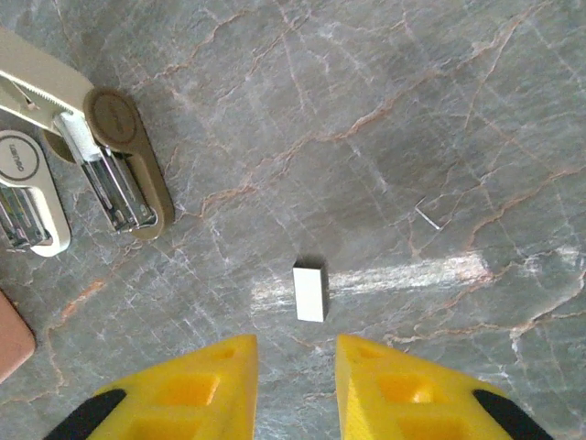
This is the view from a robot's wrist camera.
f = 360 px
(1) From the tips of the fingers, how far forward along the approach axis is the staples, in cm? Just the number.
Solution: 5
